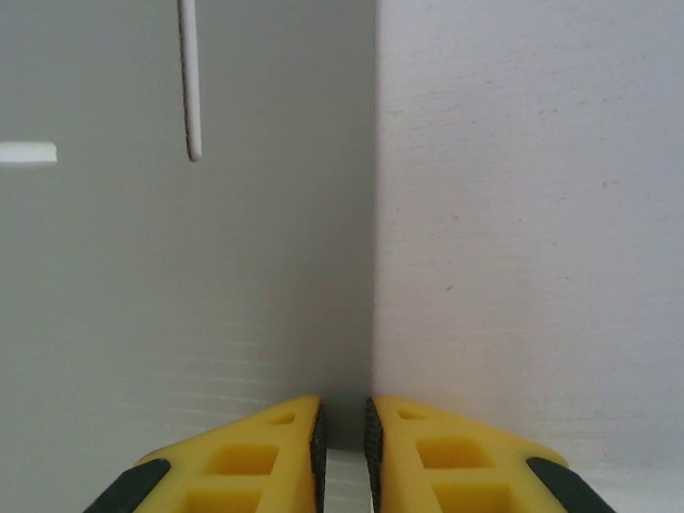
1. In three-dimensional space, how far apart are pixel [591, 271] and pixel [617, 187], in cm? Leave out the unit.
1.5
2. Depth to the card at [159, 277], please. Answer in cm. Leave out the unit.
9.1
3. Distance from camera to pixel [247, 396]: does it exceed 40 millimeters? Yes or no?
Yes.
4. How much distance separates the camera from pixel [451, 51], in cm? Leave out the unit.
7.3
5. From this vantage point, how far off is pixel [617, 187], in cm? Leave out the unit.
7.2
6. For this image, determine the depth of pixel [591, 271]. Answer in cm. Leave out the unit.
7.5
